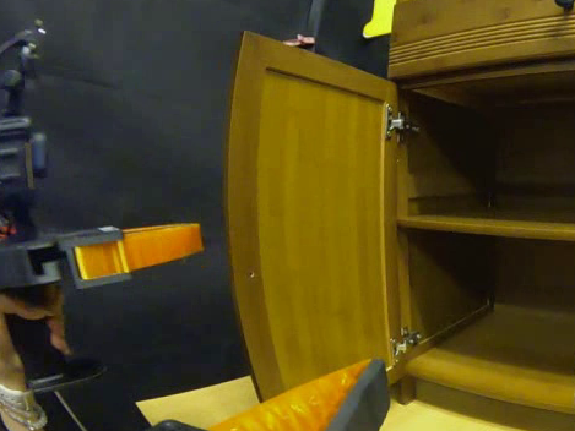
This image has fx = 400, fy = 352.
**When you look at this photo, can you tell me which of the two, the spot at pixel (x=364, y=120) or the spot at pixel (x=558, y=251), is positioned farther away from the camera that took it?**
the spot at pixel (x=558, y=251)

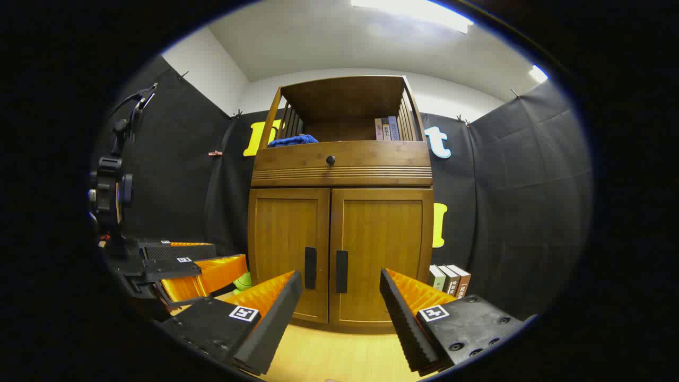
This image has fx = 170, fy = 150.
**When you look at this photo, can you tell me which of the two, the spot at pixel (x=409, y=253) or the wooden shoe cabinet seen at (x=339, y=169), is positioned farther away from the camera that took it?**
the wooden shoe cabinet seen at (x=339, y=169)

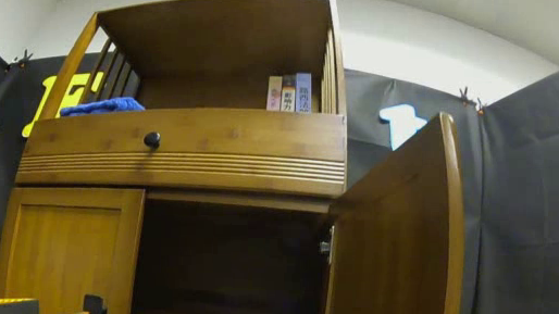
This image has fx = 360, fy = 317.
**When you look at this photo, can you tell me which of the two, the spot at pixel (x=50, y=25) or the spot at pixel (x=158, y=239), is positioned farther away from the camera that took it?**
the spot at pixel (x=50, y=25)

